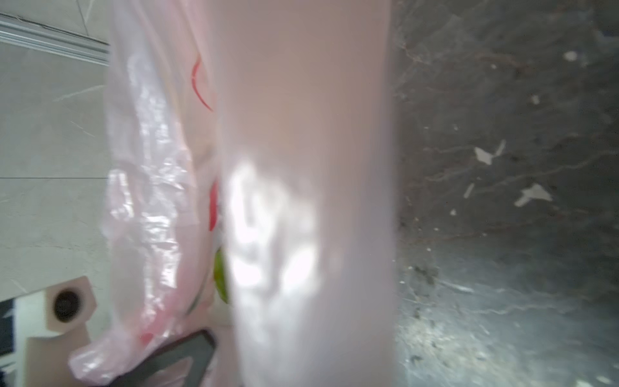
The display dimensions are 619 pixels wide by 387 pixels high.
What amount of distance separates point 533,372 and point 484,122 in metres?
0.109

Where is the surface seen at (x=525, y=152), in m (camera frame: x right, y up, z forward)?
(0.102, 0.017, 0.097)

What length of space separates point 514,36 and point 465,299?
12.2 centimetres

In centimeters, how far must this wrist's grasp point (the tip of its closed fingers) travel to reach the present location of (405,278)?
8.8

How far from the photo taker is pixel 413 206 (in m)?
0.137

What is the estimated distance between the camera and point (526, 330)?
3.88 inches

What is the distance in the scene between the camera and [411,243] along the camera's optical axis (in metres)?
0.138

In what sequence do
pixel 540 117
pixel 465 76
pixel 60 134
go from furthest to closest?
1. pixel 60 134
2. pixel 465 76
3. pixel 540 117

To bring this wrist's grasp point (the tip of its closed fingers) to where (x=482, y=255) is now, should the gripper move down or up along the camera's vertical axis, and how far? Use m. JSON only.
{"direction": "up", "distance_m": 0.021}

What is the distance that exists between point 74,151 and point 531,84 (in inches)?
29.48

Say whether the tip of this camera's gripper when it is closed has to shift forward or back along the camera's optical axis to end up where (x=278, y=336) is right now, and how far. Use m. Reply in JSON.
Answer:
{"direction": "back", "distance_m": 0.020}

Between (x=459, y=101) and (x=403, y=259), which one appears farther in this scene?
(x=403, y=259)

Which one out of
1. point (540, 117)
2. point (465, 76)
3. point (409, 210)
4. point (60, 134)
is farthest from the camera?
point (60, 134)

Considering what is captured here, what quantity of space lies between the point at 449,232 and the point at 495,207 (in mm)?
24

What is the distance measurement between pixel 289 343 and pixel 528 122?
7.40 inches

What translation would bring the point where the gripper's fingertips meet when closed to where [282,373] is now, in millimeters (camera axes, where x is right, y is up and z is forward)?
(-9, -72, 63)

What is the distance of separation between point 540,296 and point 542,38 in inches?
4.06

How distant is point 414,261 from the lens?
13.8 cm

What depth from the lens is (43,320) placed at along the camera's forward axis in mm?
134

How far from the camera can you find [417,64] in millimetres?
131

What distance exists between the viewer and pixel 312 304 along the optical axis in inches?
6.10

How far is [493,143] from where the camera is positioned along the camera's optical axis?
0.105m

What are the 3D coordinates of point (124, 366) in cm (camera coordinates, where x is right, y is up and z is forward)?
(-10.5, -9.9, 13.2)

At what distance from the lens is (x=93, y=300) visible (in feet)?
0.547

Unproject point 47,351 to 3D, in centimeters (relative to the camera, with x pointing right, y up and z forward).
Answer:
(-15.3, -9.1, 13.3)

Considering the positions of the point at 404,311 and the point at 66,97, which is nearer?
the point at 404,311

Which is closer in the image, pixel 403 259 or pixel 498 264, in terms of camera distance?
pixel 498 264
